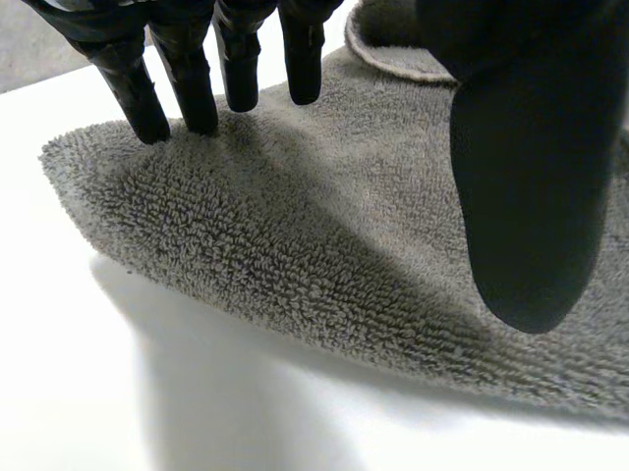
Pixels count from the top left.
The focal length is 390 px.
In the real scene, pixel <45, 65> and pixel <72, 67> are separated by 3.8 cm, point to point.
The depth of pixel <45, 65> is 63.6 cm.
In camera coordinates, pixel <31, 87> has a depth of 61.6 cm.
